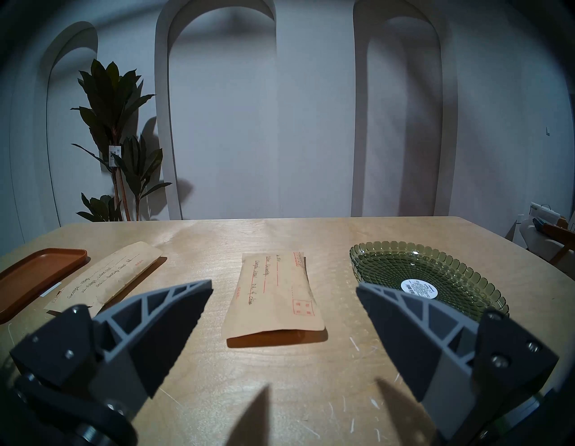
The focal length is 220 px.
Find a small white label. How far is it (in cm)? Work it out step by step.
Pixel: (422, 288)
Endpoints: (401, 282), (437, 293)
Apparent size = √((437 - 401)² + (293 - 282)²) = 38 px
Physical size ≈ 4.6 cm
Depth = focal length · physical size / apparent size = 220 · 4.6 / 38 = 26.6 cm
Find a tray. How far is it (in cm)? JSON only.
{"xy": [386, 264], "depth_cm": 31.8}
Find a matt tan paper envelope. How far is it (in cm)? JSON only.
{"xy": [272, 298], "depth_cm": 22.3}
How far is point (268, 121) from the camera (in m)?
1.503
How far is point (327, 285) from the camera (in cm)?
28.1
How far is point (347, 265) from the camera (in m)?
0.330
